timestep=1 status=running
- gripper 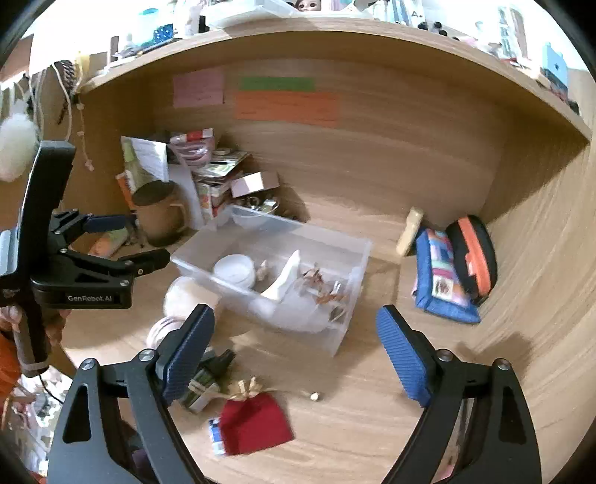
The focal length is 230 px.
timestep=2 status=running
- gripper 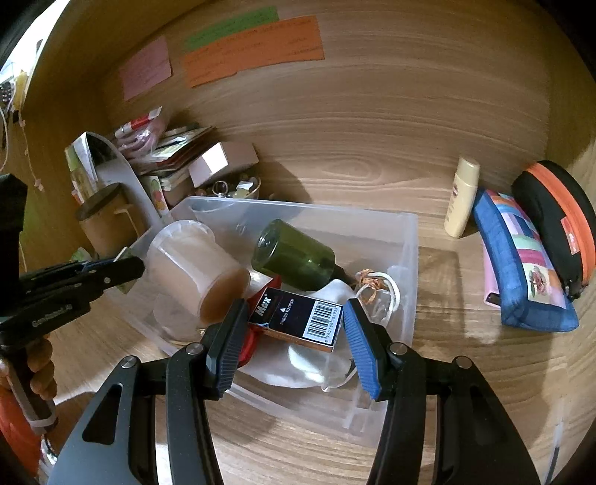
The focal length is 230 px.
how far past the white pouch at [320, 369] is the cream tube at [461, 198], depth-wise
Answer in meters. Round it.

about 0.09 metres

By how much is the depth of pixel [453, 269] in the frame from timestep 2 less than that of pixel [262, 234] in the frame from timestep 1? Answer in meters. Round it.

0.21 metres

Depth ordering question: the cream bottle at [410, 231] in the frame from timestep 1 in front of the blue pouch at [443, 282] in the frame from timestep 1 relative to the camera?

no

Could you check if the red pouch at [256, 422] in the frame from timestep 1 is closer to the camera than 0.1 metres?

no

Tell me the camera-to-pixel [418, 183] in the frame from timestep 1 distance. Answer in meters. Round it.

about 0.38 metres

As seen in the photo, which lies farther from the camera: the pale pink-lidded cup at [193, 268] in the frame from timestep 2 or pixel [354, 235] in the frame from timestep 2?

pixel [354, 235] in the frame from timestep 2

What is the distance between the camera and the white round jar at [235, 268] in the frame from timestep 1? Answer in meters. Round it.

about 0.35 metres

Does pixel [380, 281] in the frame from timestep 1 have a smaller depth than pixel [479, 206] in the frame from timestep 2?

no

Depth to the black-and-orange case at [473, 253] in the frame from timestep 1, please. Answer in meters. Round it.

about 0.27 metres

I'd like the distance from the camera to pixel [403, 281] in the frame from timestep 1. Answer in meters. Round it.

about 0.38 metres

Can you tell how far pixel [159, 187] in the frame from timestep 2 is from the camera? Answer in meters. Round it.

about 0.27 metres

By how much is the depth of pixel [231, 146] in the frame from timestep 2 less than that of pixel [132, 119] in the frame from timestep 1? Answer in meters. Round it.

0.12 metres

